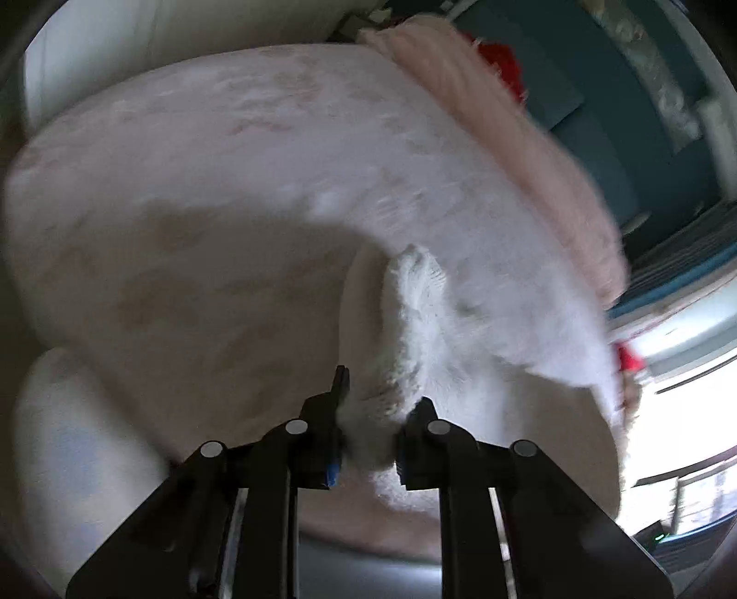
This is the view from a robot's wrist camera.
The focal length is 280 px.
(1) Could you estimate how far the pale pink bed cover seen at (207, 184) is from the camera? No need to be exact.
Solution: Approx. 211 mm
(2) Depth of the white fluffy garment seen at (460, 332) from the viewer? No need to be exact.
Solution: Approx. 334 mm
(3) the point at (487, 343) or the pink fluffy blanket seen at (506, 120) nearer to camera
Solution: The point at (487, 343)
